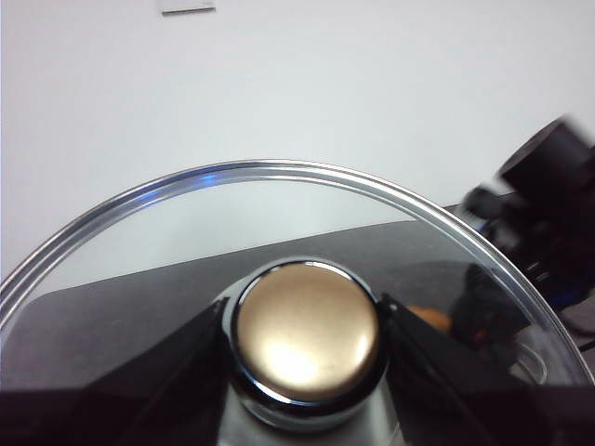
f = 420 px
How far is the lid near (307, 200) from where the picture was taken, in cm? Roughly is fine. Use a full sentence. Along the camera's viewing axis, the lid near (307, 200) is 86 centimeters out.
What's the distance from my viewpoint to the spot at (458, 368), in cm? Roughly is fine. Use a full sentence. The z-distance from the camera to the spot at (458, 368) is 9 centimeters.
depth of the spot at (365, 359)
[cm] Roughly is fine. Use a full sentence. The spot at (365, 359) is at a depth of 10 centimeters.
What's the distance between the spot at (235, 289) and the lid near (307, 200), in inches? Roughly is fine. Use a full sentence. The estimated distance from the lid near (307, 200) to the spot at (235, 289) is 29 inches.
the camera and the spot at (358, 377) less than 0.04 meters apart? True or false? false
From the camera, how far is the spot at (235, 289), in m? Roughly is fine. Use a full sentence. The spot at (235, 289) appears at a camera distance of 0.12 meters.
